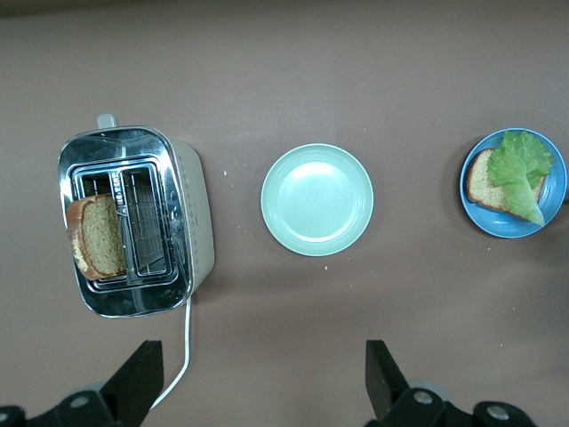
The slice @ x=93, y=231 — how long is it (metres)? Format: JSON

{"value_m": 0.100}

